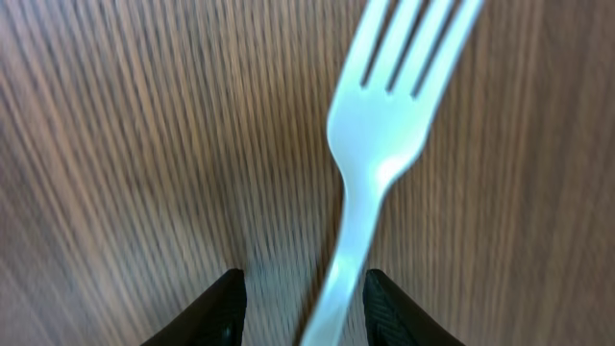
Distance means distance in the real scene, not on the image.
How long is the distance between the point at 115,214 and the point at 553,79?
13.3 centimetres

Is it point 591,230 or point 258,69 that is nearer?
point 258,69

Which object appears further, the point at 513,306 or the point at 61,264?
the point at 513,306

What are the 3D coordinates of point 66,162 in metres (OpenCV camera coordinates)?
(-0.066, -0.003, 0.084)

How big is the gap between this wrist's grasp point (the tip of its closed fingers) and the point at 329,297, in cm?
1.5

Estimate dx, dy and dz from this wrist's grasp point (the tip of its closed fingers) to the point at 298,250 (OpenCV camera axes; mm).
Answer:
(-2, -9, 5)

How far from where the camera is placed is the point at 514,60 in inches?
3.37

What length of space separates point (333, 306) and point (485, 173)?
6.6 cm

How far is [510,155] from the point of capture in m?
0.096

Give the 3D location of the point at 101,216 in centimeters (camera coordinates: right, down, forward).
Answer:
(-6.0, 1.3, 9.1)

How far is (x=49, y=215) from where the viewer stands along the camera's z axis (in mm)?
89

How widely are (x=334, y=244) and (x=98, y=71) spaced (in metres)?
0.081

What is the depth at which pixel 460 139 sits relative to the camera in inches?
3.64

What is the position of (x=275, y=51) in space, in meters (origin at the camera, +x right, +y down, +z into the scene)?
(-0.008, -0.031, 0.079)

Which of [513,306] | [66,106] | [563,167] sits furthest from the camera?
[513,306]

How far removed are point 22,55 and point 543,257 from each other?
16.9 cm

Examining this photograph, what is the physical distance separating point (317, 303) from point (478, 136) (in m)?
0.075

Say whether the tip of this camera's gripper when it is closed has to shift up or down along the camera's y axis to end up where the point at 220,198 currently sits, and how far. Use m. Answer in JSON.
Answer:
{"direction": "up", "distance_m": 0.026}

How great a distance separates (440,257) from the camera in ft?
0.353

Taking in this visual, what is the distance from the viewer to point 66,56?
0.075 meters

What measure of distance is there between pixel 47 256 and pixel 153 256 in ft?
0.101

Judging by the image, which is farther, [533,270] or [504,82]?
[533,270]

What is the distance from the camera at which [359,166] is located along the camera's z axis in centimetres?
8.8

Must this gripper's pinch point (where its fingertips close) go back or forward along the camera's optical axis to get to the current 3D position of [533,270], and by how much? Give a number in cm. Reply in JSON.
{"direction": "forward", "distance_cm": 1.8}

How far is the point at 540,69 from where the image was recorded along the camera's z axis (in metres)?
0.087

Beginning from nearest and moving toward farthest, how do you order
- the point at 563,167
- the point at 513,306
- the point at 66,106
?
1. the point at 66,106
2. the point at 563,167
3. the point at 513,306

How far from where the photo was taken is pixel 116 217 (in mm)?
91
